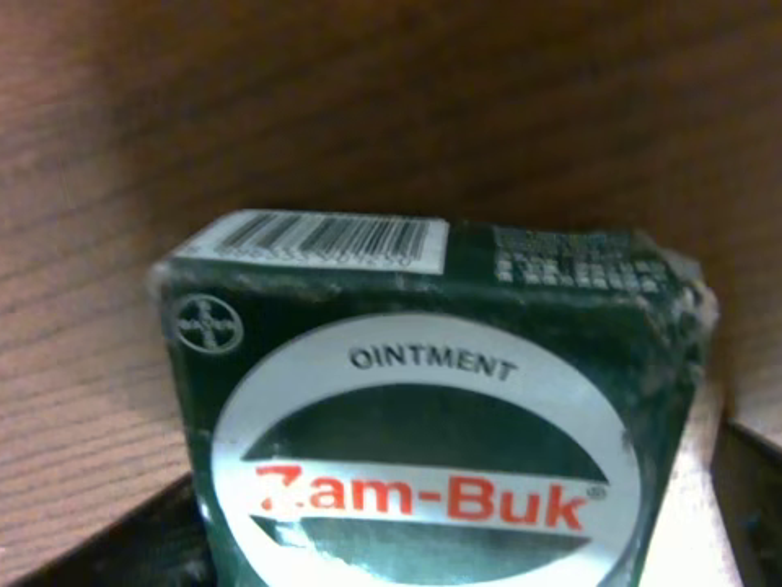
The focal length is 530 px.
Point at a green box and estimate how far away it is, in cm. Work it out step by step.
Position in the image: (439, 372)
Edge pixels: (179, 397), (689, 400)
Span in pixels = √((689 - 179)² + (400 - 397)²) = 510 px
Physical span ≈ 6.0 cm
Distance from the camera = focal length × physical span / span in pixels = 530 × 6.0 / 510 = 6.2 cm
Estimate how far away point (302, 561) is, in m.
0.07
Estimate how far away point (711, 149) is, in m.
0.07
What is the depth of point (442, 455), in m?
0.06
